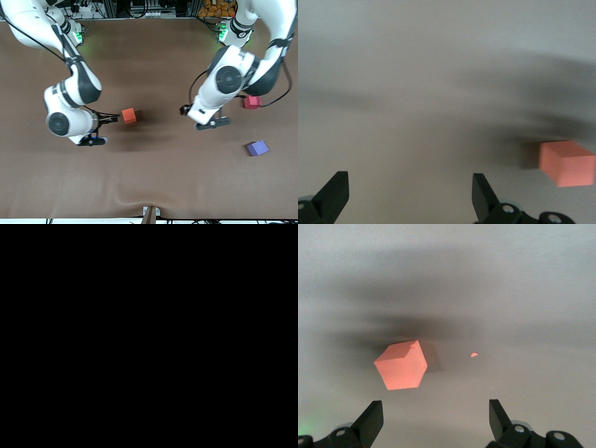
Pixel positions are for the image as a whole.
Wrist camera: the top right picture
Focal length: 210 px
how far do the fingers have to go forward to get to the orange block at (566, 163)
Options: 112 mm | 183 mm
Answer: 183 mm
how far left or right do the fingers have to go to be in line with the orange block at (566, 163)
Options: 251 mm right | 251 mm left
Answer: 251 mm right
